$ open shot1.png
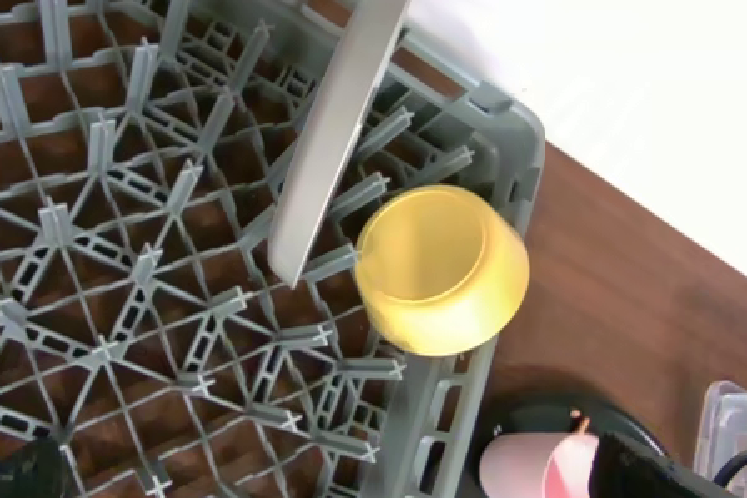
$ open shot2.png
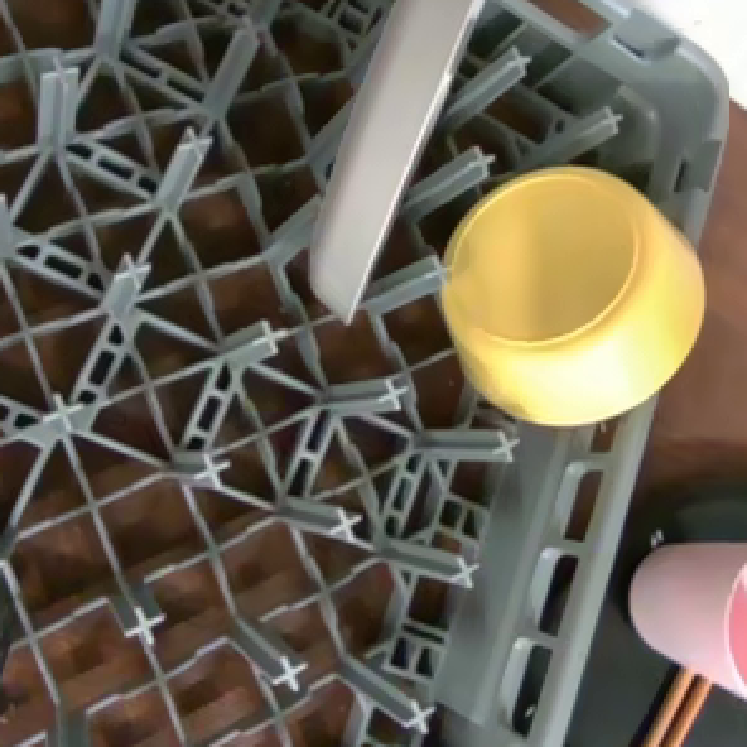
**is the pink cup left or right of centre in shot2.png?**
right

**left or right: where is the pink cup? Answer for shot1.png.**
right

